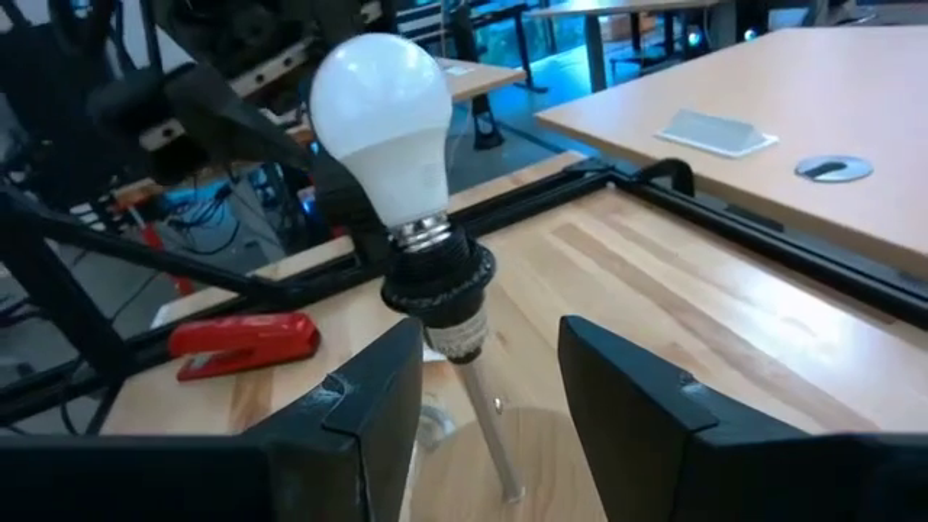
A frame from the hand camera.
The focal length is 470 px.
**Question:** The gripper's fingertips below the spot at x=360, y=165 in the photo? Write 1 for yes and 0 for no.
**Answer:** 1.

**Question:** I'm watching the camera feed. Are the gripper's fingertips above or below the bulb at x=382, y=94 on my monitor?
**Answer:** In the camera image, the gripper's fingertips are below the bulb at x=382, y=94.

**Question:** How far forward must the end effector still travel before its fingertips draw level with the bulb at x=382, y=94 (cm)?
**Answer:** I'd say 8.4 centimeters.

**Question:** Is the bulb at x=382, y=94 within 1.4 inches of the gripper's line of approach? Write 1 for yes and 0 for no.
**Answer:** 0

